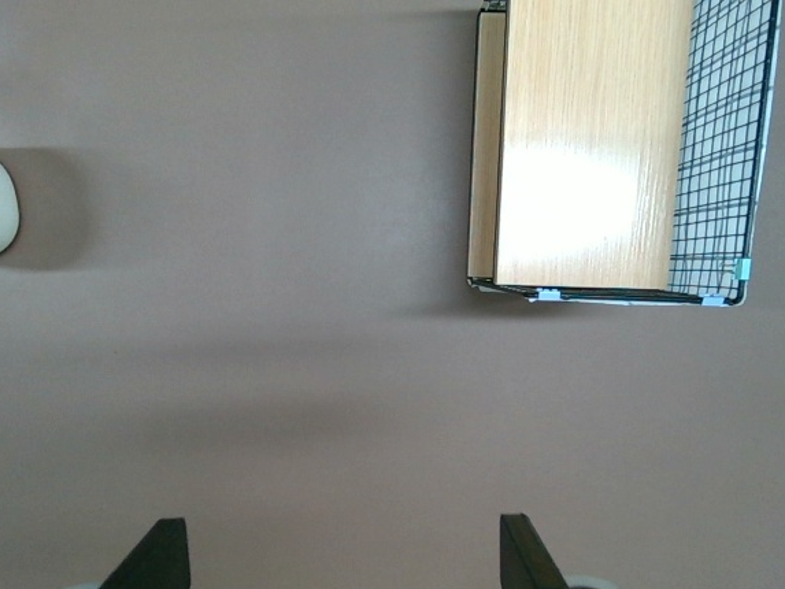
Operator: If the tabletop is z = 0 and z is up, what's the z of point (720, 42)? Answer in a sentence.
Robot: It's 18.7 cm up.
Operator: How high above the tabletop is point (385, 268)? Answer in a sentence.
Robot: It's 0.0 cm up.
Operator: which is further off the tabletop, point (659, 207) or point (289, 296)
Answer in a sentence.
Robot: Point (659, 207) is higher.
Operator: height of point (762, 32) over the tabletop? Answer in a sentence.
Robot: It's 23.1 cm up.
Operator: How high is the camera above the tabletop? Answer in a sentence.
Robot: The camera is at 62.2 cm.
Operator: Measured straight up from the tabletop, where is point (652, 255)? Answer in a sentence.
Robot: Its height is 15.0 cm.
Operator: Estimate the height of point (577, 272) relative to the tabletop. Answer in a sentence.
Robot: It's 15.4 cm up.
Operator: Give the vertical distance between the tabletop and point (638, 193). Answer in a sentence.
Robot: It's 15.0 cm up.
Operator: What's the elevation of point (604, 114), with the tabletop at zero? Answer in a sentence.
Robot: Its height is 15.2 cm.
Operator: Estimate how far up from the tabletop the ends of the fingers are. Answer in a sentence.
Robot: The drop is 47.5 cm.
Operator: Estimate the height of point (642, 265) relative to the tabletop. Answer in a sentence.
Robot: It's 15.1 cm up.
